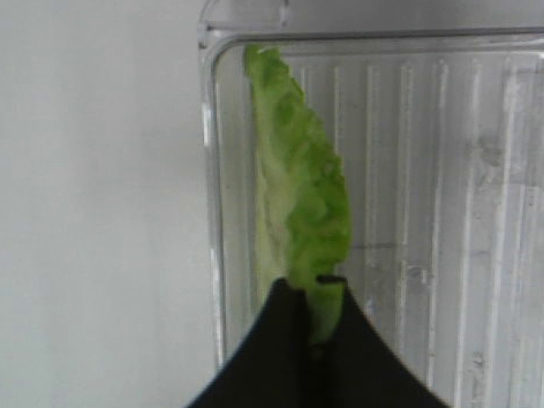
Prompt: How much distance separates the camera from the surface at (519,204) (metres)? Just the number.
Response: 0.197

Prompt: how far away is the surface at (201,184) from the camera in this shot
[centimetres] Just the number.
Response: 19.3

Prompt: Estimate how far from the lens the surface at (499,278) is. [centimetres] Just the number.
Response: 20.5

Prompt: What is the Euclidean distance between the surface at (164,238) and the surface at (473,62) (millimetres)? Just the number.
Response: 119

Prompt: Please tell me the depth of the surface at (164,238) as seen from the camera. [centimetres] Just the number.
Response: 19.9

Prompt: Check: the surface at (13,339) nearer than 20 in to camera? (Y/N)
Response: Y

